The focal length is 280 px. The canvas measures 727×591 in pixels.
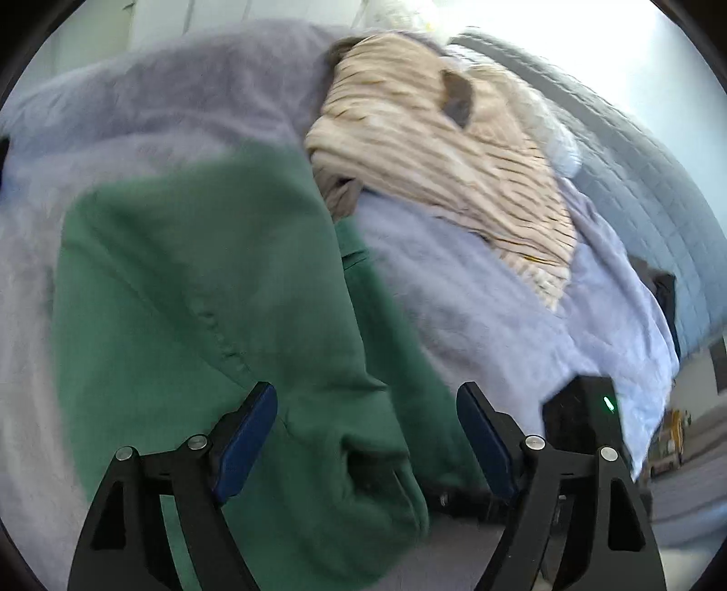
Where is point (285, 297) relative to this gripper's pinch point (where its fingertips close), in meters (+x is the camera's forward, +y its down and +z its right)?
(0.065, -0.041, -0.056)

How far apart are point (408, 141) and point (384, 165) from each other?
0.166 ft

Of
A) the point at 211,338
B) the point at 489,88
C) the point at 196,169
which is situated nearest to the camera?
the point at 211,338

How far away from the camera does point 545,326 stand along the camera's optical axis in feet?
1.154

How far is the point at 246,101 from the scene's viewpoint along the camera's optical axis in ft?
1.107

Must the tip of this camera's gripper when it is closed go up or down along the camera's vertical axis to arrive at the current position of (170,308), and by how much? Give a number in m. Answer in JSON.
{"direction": "up", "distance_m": 0.033}

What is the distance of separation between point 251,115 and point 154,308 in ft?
1.139

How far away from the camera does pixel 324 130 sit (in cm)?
33.3

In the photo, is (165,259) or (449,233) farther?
(449,233)

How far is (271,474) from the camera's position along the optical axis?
148mm

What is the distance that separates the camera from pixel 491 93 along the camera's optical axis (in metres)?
0.325

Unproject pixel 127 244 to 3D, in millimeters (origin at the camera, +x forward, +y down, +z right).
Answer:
(177, -54, -209)

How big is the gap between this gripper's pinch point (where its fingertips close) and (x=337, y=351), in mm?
57

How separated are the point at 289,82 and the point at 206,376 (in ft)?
1.629

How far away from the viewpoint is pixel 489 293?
331 millimetres

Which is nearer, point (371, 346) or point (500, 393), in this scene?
point (371, 346)

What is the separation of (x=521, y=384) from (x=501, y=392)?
41 millimetres

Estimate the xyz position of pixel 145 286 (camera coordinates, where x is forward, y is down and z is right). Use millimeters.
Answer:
(174, -16, -177)

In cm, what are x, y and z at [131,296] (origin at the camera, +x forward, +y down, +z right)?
(16.6, -0.8, -18.5)

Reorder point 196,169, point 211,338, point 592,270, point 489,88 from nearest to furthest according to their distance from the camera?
point 211,338
point 196,169
point 489,88
point 592,270

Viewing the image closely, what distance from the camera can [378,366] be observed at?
20.8cm

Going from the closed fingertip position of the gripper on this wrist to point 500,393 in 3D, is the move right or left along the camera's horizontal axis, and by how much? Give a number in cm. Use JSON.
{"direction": "right", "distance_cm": 14.4}

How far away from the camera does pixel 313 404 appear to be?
0.177 metres

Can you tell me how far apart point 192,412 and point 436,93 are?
1.574 ft

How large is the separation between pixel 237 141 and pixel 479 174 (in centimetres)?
33.9

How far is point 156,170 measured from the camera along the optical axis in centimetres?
23.7

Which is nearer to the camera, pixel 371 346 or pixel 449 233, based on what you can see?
pixel 371 346
